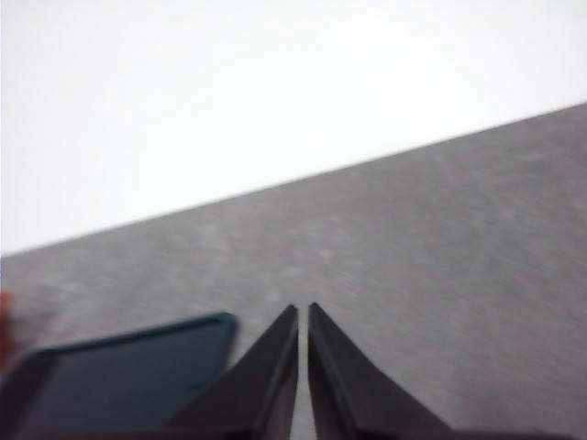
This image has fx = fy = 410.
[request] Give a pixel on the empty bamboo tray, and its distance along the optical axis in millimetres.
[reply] I can't spot any empty bamboo tray.
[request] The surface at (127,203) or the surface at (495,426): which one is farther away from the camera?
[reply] the surface at (127,203)
